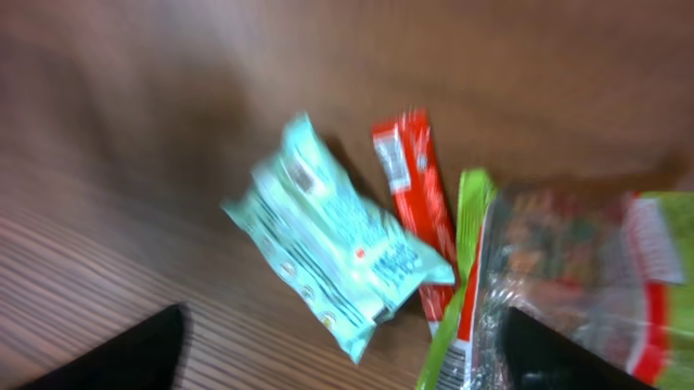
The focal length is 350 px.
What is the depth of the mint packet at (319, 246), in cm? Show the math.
Physical span: about 6.9 cm
Endpoints: (283, 279), (371, 202)
Span in the image = sqrt((371 - 283)^2 + (279 - 202)^2) = 117 px
Depth = focal length * physical span / span in the image = 350 * 6.9 / 117 = 20.6 cm
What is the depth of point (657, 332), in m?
0.138
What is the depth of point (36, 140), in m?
0.265
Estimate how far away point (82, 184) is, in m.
0.260
